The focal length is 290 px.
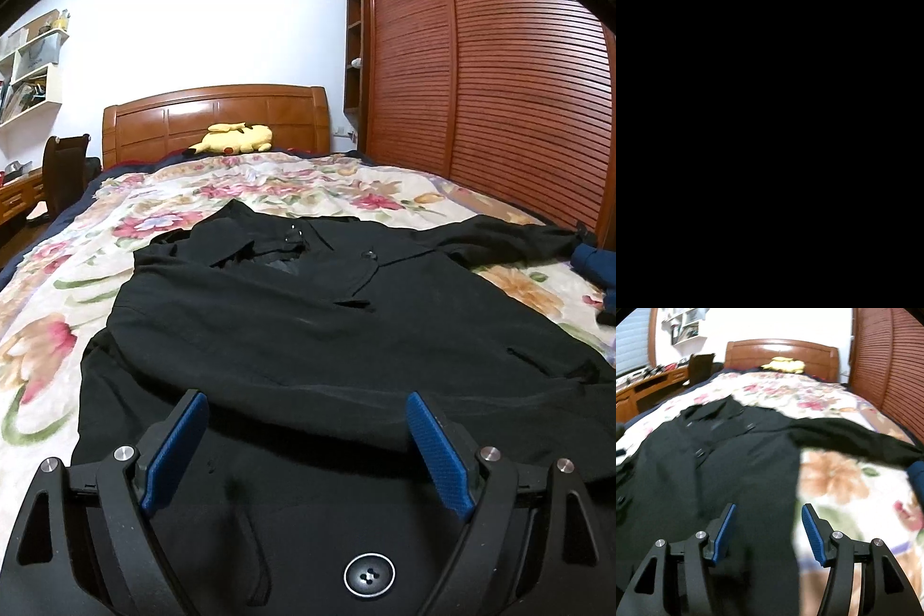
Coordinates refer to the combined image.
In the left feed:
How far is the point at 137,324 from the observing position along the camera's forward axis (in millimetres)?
213

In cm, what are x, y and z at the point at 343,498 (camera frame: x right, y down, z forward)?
(1.9, 9.7, 12.6)

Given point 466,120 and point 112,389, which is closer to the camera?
point 112,389

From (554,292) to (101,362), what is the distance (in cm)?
57.9

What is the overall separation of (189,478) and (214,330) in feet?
0.382

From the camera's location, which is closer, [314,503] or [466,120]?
[314,503]

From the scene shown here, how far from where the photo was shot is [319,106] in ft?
5.021

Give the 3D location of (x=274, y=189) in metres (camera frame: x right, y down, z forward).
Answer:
(-0.097, -0.334, 0.779)

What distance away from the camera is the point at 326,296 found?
295 millimetres

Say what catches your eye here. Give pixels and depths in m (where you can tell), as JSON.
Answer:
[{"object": "floral bedspread", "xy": [30, 332]}, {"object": "button", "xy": [369, 575]}, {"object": "headboard", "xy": [215, 118], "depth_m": 1.367}]

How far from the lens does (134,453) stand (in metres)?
0.066

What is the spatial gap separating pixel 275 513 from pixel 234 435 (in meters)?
0.055

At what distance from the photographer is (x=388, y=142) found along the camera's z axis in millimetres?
1253

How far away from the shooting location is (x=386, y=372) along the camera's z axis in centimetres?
20.7

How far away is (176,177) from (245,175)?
1.147 feet

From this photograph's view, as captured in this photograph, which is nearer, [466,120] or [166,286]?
[166,286]

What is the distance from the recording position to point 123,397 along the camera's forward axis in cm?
17.4

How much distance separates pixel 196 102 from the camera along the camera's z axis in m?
1.296
